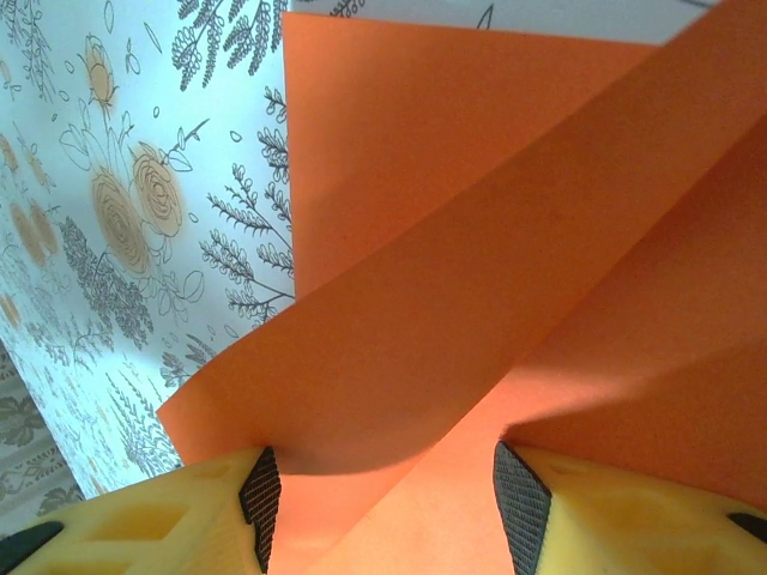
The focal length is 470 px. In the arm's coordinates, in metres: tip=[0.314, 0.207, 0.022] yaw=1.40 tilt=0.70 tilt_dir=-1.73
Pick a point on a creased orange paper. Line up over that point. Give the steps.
Creased orange paper: pixel (363, 374)
Spot straight below the gripper: (400, 457)
Error right in the picture ≈ -0.005 m
Error up in the picture ≈ 0.022 m
Picture right, in the arm's axes = (cos(yaw), sin(yaw)) = (cos(1.40), sin(1.40)) = (0.170, 0.985)
Picture up, in the arm's axes = (-sin(yaw), cos(yaw)) = (-0.985, 0.170)
Move = error right · picture right + error up · picture up = -0.005 · (0.170, 0.985) + 0.022 · (-0.985, 0.170) = (-0.023, -0.001) m
Target = tip + move = (0.314, 0.207) + (-0.023, -0.001) = (0.291, 0.206) m
Distance to move = √((-0.023)² + (-0.001)²) = 0.023 m
Lined up already (within 0.02 m)? 0.023 ≥ 0.02, so no
